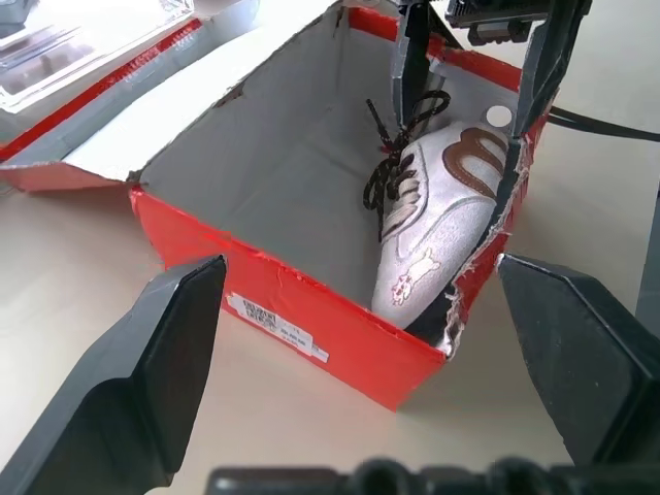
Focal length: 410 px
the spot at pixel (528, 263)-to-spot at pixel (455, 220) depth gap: 9.8 cm
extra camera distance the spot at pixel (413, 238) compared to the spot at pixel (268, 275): 3.8 cm
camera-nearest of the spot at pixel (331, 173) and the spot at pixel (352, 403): the spot at pixel (352, 403)
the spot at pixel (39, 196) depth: 26.0 cm
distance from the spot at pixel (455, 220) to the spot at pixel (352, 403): 10.2 cm
